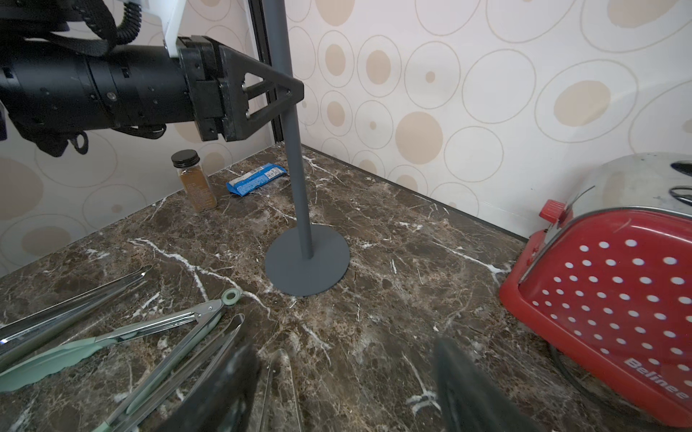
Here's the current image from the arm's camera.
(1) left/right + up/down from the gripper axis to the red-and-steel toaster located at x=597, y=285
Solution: Right 25.0 cm, down 7.9 cm.
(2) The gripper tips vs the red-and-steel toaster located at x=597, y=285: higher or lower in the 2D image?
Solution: Lower.
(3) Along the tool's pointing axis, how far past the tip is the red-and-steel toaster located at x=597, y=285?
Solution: 12.5 cm.
